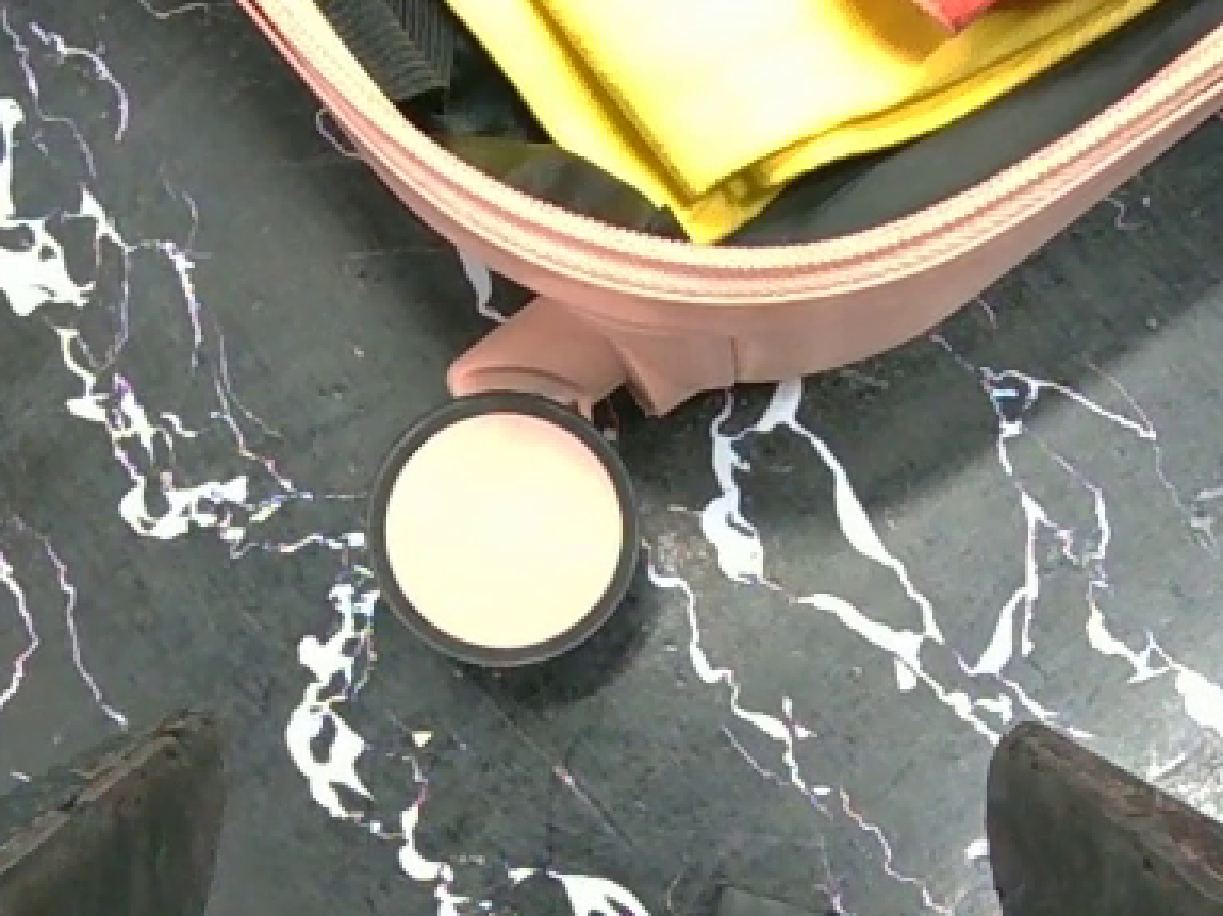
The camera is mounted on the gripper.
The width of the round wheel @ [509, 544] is 5.0 cm.
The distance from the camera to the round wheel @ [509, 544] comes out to 27.0 cm.
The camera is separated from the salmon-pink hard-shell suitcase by 22.0 cm.
